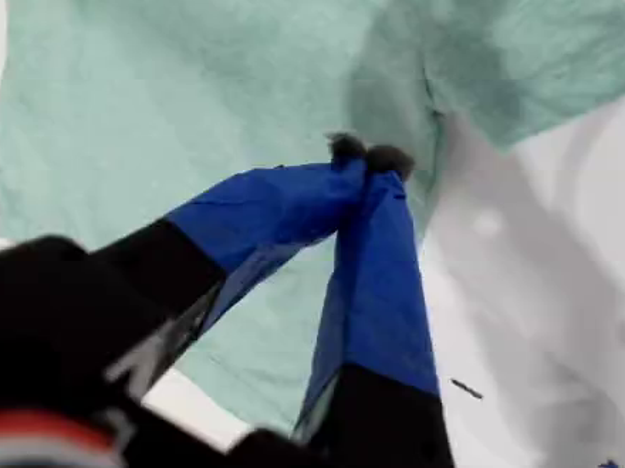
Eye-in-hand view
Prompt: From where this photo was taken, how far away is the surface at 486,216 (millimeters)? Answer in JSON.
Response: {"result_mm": 272}

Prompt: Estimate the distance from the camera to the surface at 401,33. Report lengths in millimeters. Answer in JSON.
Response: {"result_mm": 259}

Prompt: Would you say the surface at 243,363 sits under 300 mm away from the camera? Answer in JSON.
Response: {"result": false}

